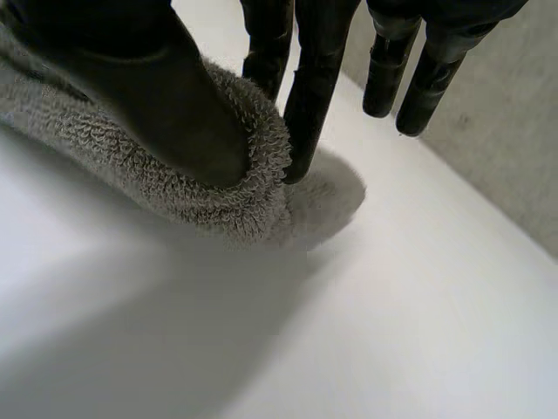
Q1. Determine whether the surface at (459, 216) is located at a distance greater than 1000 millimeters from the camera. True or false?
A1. False

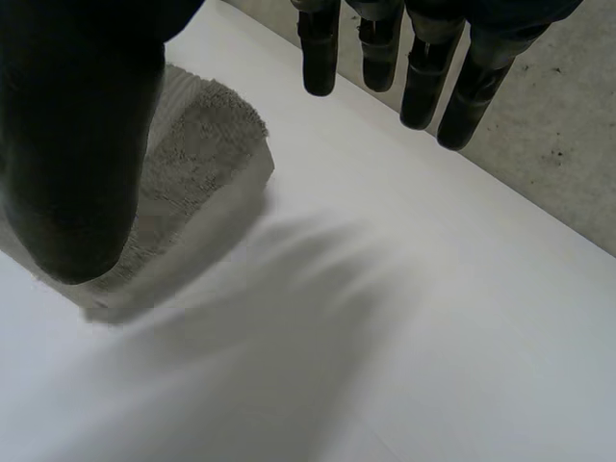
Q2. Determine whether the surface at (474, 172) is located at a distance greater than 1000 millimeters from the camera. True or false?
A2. False

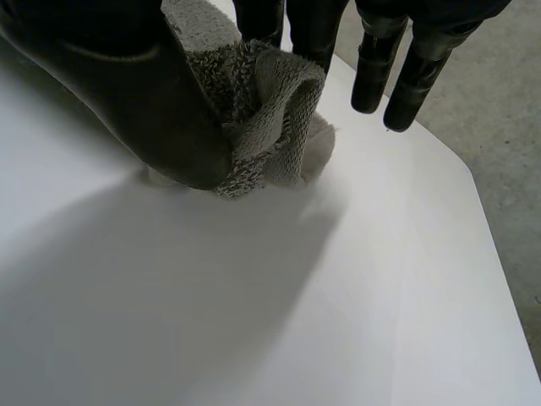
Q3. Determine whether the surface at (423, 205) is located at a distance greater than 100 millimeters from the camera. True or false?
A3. True

